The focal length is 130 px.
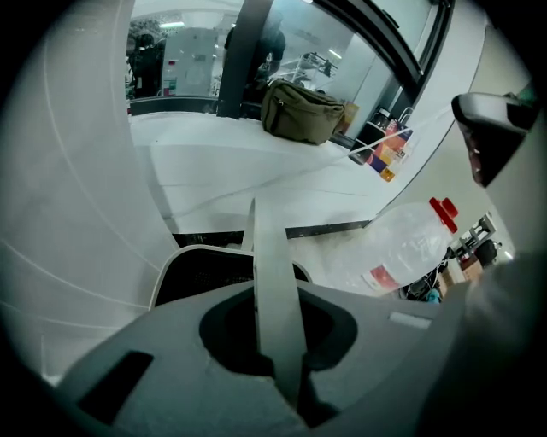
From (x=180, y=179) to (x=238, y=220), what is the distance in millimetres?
206

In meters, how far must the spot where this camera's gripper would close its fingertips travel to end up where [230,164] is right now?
0.239

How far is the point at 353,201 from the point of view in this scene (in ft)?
1.698

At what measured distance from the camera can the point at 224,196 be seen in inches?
12.36

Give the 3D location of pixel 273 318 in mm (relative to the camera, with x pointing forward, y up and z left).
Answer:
(65, -61, 0)

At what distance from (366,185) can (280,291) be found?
1.859 feet

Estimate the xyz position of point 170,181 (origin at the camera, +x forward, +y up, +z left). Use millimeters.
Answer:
(234, 78, 225)

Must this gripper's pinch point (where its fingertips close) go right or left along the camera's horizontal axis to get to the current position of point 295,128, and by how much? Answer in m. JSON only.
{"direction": "right", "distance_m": 0.054}

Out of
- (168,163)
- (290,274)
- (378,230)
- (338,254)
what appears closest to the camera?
(290,274)

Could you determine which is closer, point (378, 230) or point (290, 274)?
point (290, 274)

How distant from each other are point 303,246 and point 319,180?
0.332 metres

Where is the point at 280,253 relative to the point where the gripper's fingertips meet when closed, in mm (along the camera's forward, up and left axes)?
(-8, 24, 2)

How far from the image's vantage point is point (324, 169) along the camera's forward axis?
338mm

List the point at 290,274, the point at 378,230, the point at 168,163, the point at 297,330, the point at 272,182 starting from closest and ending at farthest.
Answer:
1. the point at 297,330
2. the point at 290,274
3. the point at 168,163
4. the point at 272,182
5. the point at 378,230

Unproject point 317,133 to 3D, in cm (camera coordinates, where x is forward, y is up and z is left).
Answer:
(34.9, 25.9, -13.8)

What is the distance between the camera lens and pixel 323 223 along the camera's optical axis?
57.9 centimetres

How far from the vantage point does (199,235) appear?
1.304 feet

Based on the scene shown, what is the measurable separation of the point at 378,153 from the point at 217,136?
29.41 inches

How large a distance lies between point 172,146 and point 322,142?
0.434 meters

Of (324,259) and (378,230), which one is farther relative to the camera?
(324,259)

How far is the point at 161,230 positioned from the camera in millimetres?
246

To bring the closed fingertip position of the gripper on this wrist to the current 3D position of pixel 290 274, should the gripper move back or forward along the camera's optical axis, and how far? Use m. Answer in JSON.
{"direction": "back", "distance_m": 0.018}

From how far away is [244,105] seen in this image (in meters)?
0.367

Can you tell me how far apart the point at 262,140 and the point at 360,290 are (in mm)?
596

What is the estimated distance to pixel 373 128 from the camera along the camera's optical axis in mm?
359

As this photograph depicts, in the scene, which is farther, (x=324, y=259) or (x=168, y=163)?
(x=324, y=259)

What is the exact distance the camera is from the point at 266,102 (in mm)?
292
